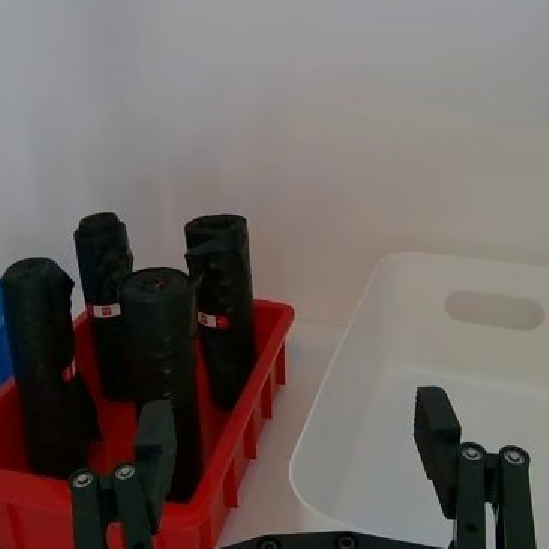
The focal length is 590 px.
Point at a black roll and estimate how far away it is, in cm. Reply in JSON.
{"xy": [59, 411], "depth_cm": 38.8}
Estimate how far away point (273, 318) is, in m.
0.510
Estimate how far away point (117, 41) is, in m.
0.569
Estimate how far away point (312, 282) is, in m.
0.606
